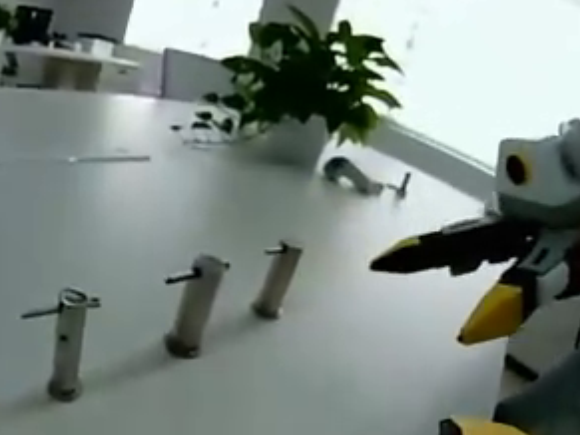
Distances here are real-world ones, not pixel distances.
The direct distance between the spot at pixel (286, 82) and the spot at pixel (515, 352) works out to 2.1 m.
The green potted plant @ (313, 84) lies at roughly 0.9 m from the camera.
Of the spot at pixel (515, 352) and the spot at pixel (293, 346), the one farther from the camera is the spot at pixel (515, 352).
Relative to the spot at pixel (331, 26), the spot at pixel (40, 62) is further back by 1.1 m.
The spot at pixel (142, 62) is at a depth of 3.9 m.
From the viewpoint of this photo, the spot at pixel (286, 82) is 0.9 m away.
